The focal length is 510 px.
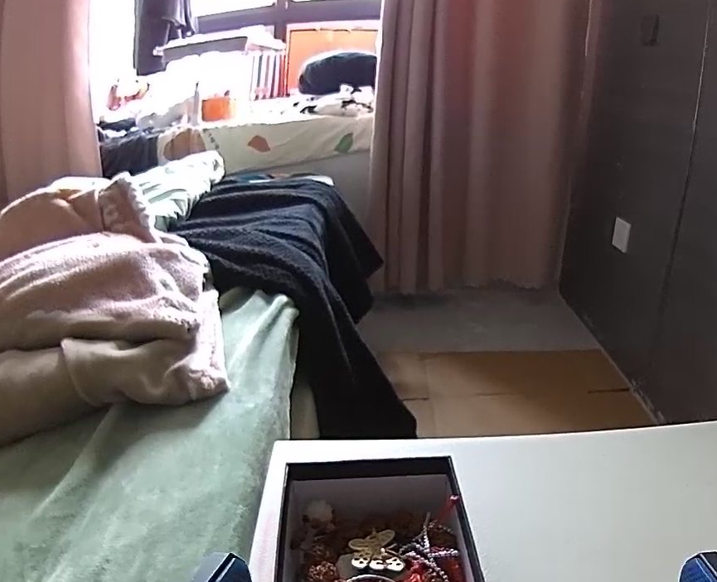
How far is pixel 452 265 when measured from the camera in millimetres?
1752

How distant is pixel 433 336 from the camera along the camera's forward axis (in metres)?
1.54

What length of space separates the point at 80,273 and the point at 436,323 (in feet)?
4.07

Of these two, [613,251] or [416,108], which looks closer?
[613,251]

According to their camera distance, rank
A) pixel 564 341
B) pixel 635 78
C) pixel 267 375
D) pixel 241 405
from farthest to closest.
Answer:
1. pixel 564 341
2. pixel 635 78
3. pixel 267 375
4. pixel 241 405

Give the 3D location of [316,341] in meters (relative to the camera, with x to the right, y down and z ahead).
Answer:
(-0.066, 0.077, 0.797)

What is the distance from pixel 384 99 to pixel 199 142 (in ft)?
2.13

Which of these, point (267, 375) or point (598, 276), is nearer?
point (267, 375)

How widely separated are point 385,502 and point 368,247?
1.08m

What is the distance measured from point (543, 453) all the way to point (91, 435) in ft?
1.35

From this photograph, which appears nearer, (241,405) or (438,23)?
(241,405)

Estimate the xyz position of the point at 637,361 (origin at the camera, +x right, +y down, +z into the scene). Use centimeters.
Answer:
(73.8, 16.7, 120.8)

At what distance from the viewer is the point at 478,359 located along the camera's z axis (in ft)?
4.61

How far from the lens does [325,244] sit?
44.74 inches

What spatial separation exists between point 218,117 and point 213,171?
1.888 feet

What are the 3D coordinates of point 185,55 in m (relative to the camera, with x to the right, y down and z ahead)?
(-0.669, -0.897, 1.686)

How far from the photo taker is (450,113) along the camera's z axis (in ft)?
5.07

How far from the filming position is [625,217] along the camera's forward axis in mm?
1295

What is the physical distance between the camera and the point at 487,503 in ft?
1.08

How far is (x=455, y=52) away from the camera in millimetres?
1475

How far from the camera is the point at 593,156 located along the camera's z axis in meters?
1.50

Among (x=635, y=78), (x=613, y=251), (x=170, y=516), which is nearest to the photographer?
(x=170, y=516)

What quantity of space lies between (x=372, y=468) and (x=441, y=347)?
120.9 cm
